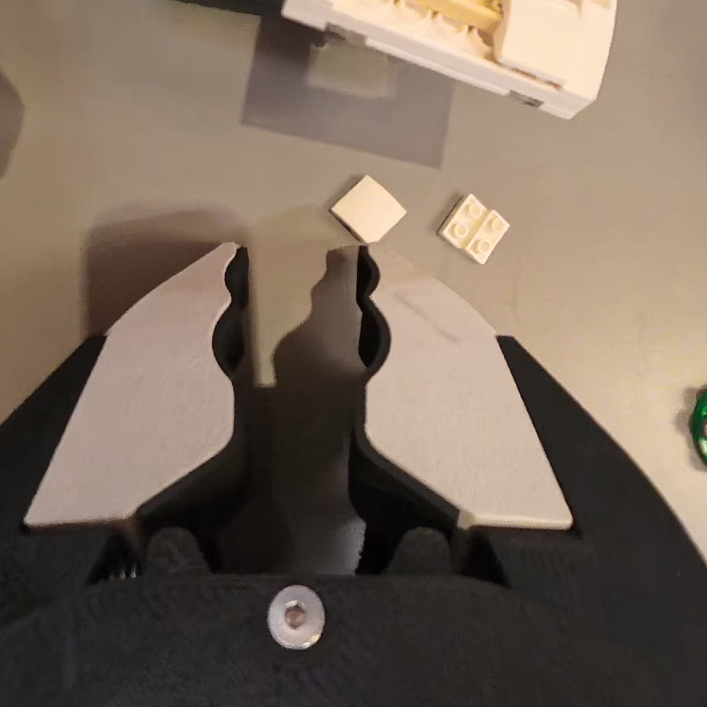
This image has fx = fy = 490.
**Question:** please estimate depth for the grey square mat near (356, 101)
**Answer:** 15.0 cm

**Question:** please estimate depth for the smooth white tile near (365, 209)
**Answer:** 15.0 cm

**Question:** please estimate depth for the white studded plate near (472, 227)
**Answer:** 15.5 cm

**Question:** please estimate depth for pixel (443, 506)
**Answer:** 7.0 cm

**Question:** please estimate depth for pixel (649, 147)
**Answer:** 16.5 cm

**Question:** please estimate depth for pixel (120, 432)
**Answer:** 7.4 cm

